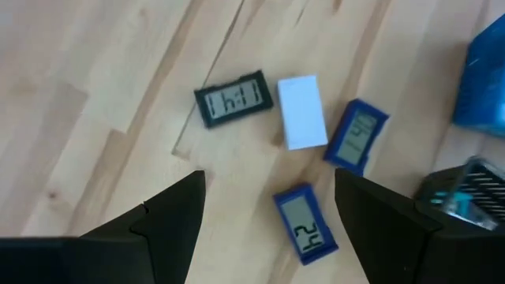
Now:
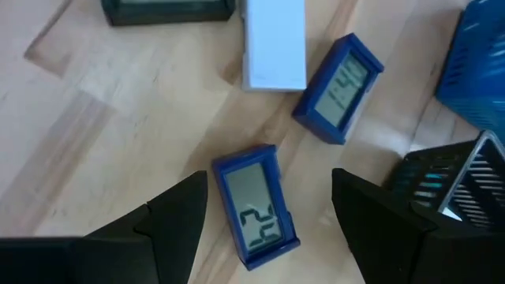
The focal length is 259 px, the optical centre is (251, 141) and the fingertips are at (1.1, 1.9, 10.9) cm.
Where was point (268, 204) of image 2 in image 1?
[312, 222]
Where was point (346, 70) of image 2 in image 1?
[358, 123]
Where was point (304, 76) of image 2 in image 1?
[325, 135]
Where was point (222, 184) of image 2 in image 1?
[280, 211]
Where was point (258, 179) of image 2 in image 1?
[304, 206]
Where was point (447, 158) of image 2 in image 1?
[449, 180]
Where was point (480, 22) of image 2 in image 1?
[480, 57]
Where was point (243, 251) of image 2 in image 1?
[299, 253]
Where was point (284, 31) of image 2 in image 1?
[306, 110]
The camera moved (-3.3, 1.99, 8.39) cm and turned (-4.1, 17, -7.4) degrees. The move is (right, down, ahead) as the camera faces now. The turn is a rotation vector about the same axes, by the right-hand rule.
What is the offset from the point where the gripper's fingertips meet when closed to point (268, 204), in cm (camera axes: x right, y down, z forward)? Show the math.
Match in image 1: (312, 222)
Lens distortion: small
Corrected for the turn = (312, 222) rotated by (4.1, -17, 7.4) degrees = (224, 203)
Disparity in x = 224 - 268 = -44 px
Pixels from centre = 224 - 251 = -27 px
Depth = (focal length * move right - pixels from centre * move ahead) / disparity = (259 * (-3.3) - (-27) * 8.39) / (-44) = (-854.7 - (-226.53)) / (-44) = -628.17 / (-44) = 14.3 cm
Right of the camera = (x - centre x) * depth / focal length = (268 - 251) * 14.3 / 259 = 0.9 cm
Down from the camera = (y - centre y) * depth / focal length = (204 - 141) * 14.3 / 259 = 3.5 cm
Offset = (right, down, depth) - fingertips = (0.9, 3.5, 14.3) - (1.1, 1.9, 10.9) = (-0.2, 1.6, 3.4) cm
Between the fingers? no
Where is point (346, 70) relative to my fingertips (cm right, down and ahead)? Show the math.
Match in image 1: (358, 123)
Lens distortion: small
Corrected for the turn = (358, 123) rotated by (4.1, -17, 7.4) degrees = (279, 114)
Disparity in x = 279 - 346 = -67 px
Pixels from centre = 279 - 251 = 28 px
Depth = (focal length * move right - pixels from centre * move ahead) / disparity = (259 * (-3.3) - 28 * 8.39) / (-67) = (-854.7 - 234.92) / (-67) = -1089.62 / (-67) = 16.3 cm
Right of the camera = (x - centre x) * depth / focal length = (346 - 251) * 16.3 / 259 = 6.0 cm
Down from the camera = (y - centre y) * depth / focal length = (70 - 141) * 16.3 / 259 = -4.5 cm
Offset = (right, down, depth) - fingertips = (6.0, -4.5, 16.3) - (1.1, 1.9, 10.9) = (4.9, -6.4, 5.4) cm
Between the fingers? no
